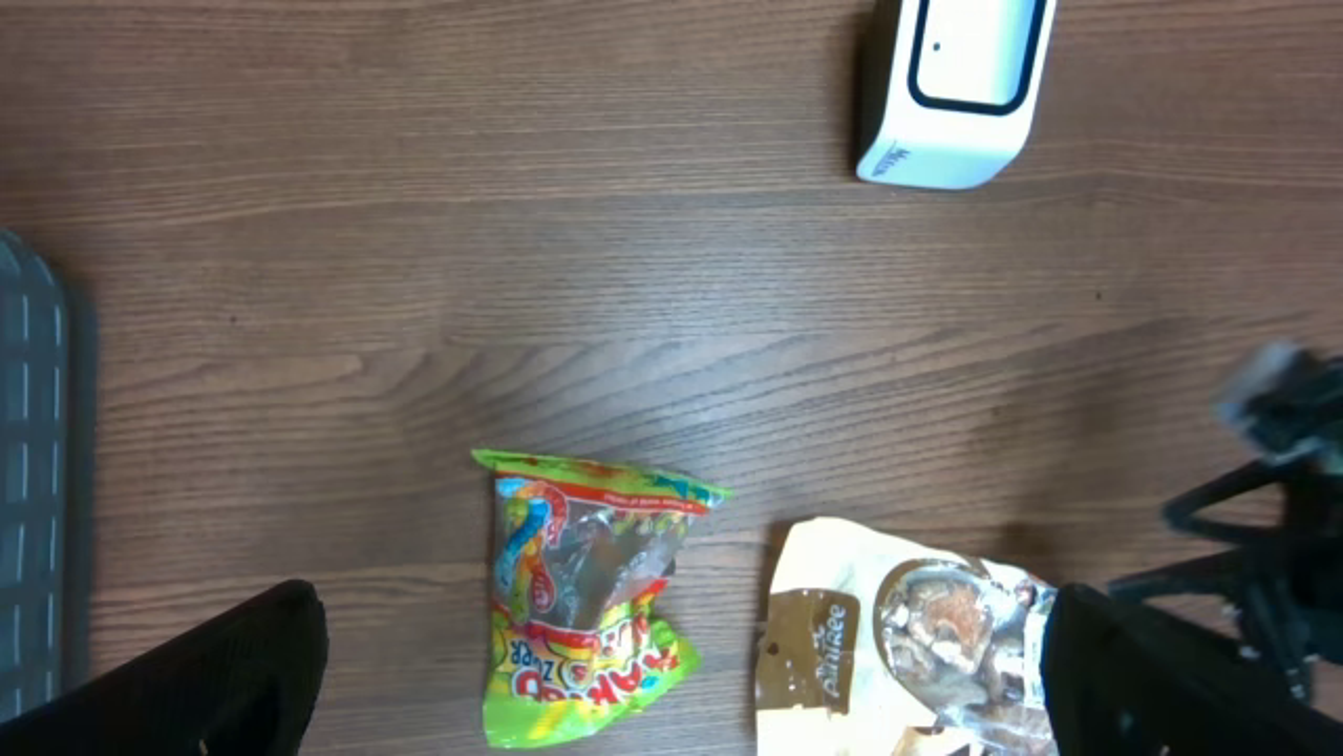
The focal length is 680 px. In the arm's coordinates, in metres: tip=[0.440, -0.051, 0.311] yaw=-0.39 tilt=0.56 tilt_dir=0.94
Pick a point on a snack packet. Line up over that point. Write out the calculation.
Snack packet: at (594, 517)
Spot straight below the gripper: (596, 482)
Error right in the image ≈ 0.000 m
Error up in the image ≈ -0.018 m
Image right, in the arm's axes = (cos(yaw), sin(yaw)) = (cos(-0.39), sin(-0.39)) = (0.925, -0.380)
Image up, in the arm's axes = (-sin(yaw), cos(yaw)) = (0.380, 0.925)
Move = error right × image right + error up × image up = 0.000 × (0.925, -0.380) + (-0.018) × (0.380, 0.925) = (-0.007, -0.017) m
Goal = tip + move = (0.440, -0.051) + (-0.007, -0.017) = (0.433, -0.068) m
Distance to move = √((-0.007)² + (-0.017)²) = 0.018 m
Lined up to begin with (within 0.02 m)? 0.018 < 0.02, so yes
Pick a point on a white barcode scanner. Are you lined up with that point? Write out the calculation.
White barcode scanner: at (953, 55)
Spot straight below the gripper: (596, 482)
Error right in the image ≈ 0.191 m
Error up in the image ≈ 0.237 m
Image right, in the arm's axes = (cos(yaw), sin(yaw)) = (cos(-0.39), sin(-0.39)) = (0.925, -0.380)
Image up, in the arm's axes = (-sin(yaw), cos(yaw)) = (0.380, 0.925)
Move = error right × image right + error up × image up = 0.191 × (0.925, -0.380) + 0.237 × (0.380, 0.925) = (0.267, 0.147) m
Goal = tip + move = (0.440, -0.051) + (0.267, 0.147) = (0.707, 0.096) m
Distance to move = √(0.267² + 0.147²) = 0.305 m
Lined up (within 0.02 m)? 0.305 ≥ 0.02, so no
